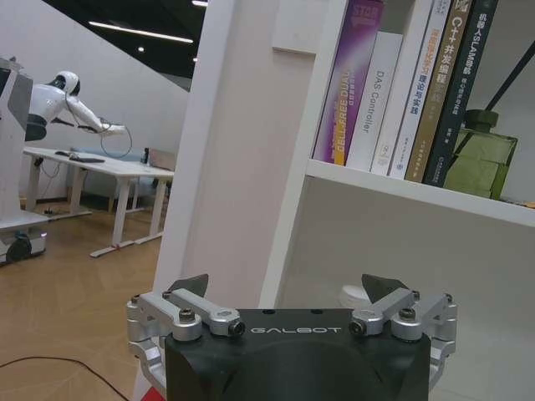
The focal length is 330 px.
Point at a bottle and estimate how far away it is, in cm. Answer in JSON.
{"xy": [483, 152], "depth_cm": 43.3}
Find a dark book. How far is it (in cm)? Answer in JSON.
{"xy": [456, 112], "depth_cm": 38.1}
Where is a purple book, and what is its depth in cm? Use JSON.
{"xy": [363, 12], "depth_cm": 39.3}
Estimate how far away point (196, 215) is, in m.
0.653
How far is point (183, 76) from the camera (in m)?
6.001
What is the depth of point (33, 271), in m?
2.216
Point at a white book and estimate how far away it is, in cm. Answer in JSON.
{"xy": [385, 53], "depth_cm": 39.2}
